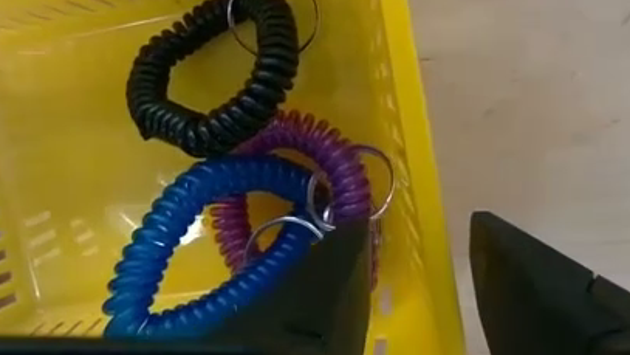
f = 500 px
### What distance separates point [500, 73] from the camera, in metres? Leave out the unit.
0.135

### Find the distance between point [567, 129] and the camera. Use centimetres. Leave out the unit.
13.4

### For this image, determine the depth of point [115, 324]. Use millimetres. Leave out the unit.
127

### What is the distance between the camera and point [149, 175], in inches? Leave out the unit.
6.6

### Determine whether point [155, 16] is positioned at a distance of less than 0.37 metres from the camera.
Yes

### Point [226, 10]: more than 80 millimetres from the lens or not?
Yes

